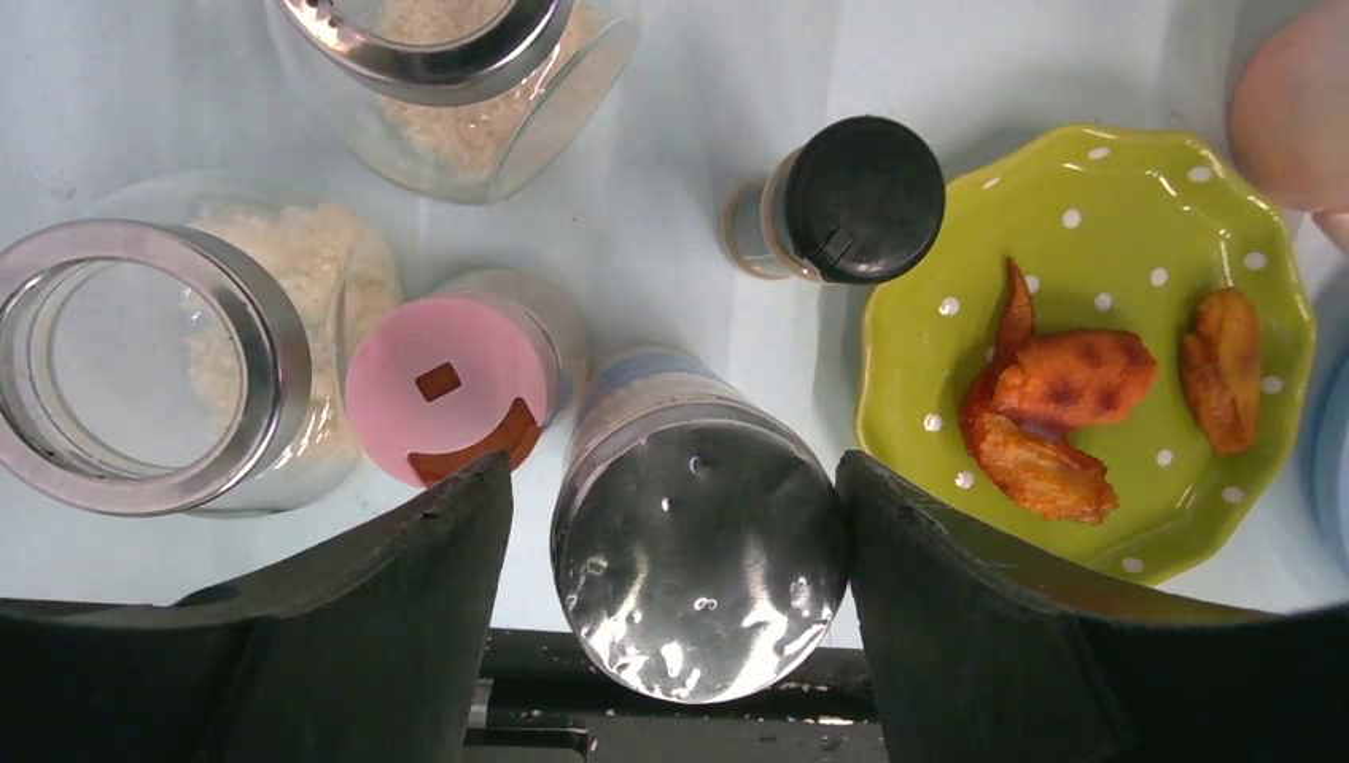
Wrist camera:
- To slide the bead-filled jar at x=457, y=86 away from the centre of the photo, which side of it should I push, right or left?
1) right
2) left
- 1
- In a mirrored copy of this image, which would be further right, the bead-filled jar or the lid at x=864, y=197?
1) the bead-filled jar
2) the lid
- 1
